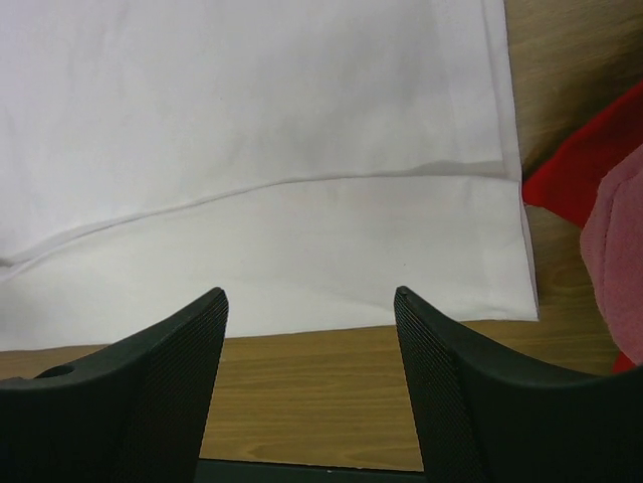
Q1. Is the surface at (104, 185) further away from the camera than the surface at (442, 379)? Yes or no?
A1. Yes

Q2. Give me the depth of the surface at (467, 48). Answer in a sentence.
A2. The estimated depth of the surface at (467, 48) from the camera is 7.3 inches.

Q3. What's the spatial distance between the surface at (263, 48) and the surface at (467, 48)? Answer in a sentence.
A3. A straight line from the surface at (263, 48) to the surface at (467, 48) would be 4.1 inches long.

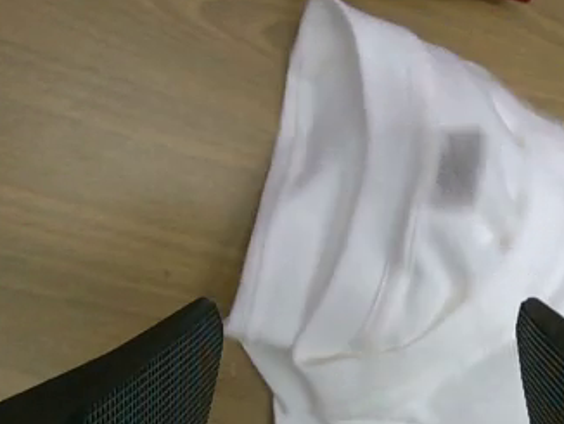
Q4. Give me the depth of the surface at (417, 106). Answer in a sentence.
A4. The estimated depth of the surface at (417, 106) from the camera is 9.8 inches.

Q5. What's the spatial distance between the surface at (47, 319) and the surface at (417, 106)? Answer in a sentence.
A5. A straight line from the surface at (47, 319) to the surface at (417, 106) would be 6.4 inches long.

